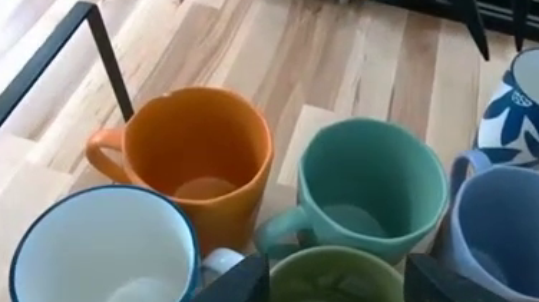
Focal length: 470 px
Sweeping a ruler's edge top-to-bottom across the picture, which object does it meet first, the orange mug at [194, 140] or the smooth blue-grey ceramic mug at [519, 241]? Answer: The orange mug.
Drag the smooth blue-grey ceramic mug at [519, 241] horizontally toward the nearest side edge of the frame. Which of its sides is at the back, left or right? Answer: Left.
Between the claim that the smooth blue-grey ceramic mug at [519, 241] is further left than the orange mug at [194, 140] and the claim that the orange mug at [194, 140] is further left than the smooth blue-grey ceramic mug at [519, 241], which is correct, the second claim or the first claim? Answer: The second claim.
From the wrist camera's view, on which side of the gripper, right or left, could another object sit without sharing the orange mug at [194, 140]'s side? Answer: Right.
